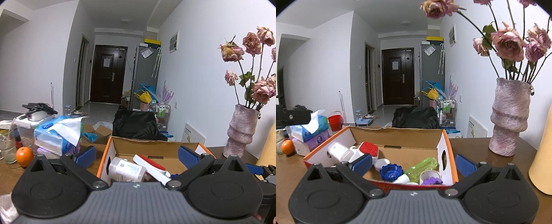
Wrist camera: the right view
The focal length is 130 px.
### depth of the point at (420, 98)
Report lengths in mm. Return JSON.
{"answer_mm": 2941}

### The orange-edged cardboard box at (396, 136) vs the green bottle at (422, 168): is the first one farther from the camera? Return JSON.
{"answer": true}

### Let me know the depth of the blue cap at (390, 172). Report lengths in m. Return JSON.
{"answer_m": 0.265}

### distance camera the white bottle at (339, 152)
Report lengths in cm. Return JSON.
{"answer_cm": 26.6}

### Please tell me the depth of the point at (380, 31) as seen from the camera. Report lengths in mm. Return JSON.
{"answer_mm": 3470}

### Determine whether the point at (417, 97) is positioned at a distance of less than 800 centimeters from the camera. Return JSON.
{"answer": true}

